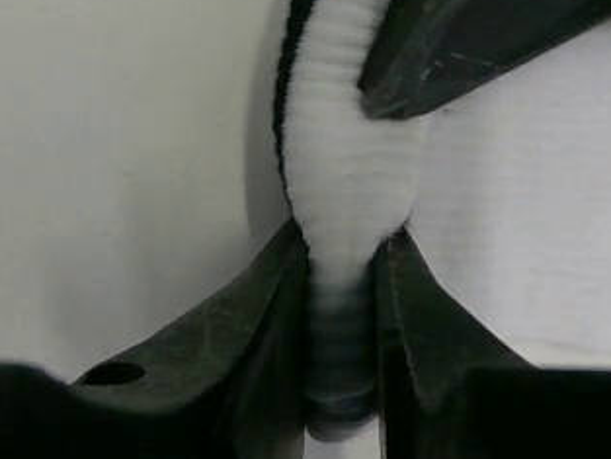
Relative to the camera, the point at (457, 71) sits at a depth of 123 millimeters.
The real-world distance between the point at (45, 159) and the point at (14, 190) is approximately 8 millimeters.
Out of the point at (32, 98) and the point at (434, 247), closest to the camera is the point at (32, 98).
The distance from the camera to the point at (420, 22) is 111 millimeters.
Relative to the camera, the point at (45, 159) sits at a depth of 137 millimeters.
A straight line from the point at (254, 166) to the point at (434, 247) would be 42 millimeters long.
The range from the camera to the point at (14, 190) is 138 millimeters.
